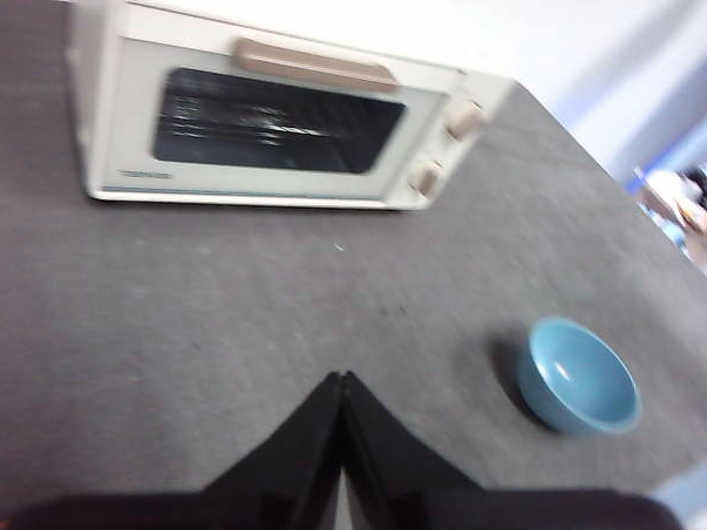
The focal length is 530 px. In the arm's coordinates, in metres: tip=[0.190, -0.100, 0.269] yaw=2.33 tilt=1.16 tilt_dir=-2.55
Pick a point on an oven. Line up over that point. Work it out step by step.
Oven: at (273, 124)
Going straight down, the gripper lands: below the image
Gap right in the image ≈ -0.009 m
Gap up in the image ≈ 0.355 m
Image right, in the arm's axes = (cos(yaw), sin(yaw)) = (cos(2.33), sin(2.33)) = (-0.688, 0.725)
Image up, in the arm's axes = (-sin(yaw), cos(yaw)) = (-0.725, -0.688)
Move = gap right · image right + gap up · image up = -0.009 · (-0.688, 0.725) + 0.355 · (-0.725, -0.688) = (-0.251, -0.251) m
Target = tip + move = (0.190, -0.100) + (-0.251, -0.251) = (-0.061, -0.351) m
Distance to move = √((-0.251)² + (-0.251)²) = 0.355 m
Lined up already (within 0.02 m)? 0.355 ≥ 0.02, so no
